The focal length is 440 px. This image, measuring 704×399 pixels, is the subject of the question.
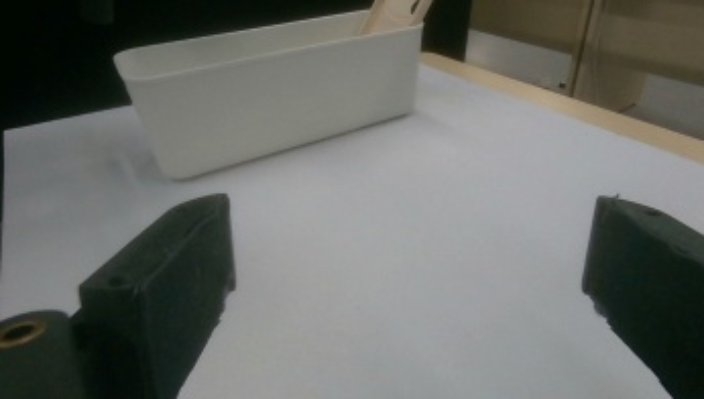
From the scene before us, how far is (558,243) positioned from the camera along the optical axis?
0.291 meters

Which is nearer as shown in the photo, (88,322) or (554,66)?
(88,322)

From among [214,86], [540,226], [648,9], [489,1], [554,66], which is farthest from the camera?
[554,66]

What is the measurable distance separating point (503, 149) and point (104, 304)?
0.383m

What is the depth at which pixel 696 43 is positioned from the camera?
1.322 m

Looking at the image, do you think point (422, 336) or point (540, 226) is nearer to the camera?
point (422, 336)

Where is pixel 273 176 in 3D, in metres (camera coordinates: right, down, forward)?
(-0.066, -0.020, 0.380)

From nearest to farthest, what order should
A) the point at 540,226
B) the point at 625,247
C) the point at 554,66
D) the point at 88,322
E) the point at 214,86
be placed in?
the point at 88,322 → the point at 625,247 → the point at 540,226 → the point at 214,86 → the point at 554,66

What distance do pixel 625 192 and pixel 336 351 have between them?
0.844ft

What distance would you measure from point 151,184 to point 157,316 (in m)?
0.345

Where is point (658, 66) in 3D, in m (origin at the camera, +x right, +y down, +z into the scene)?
(1.039, -0.452, 1.440)

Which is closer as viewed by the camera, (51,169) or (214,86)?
(214,86)

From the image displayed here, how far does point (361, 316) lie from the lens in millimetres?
251

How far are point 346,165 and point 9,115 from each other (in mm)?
784

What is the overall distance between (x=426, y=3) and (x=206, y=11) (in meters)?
0.574

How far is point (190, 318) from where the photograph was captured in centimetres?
7.6

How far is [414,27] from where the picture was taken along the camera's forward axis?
41.2cm

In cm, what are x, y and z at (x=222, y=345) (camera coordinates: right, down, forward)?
(-6.8, 7.7, 24.0)

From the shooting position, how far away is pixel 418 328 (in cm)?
24.1

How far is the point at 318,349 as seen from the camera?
0.234 m

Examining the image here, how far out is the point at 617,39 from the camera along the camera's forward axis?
1502 mm

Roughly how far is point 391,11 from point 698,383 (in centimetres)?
45.9

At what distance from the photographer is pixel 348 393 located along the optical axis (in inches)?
8.35
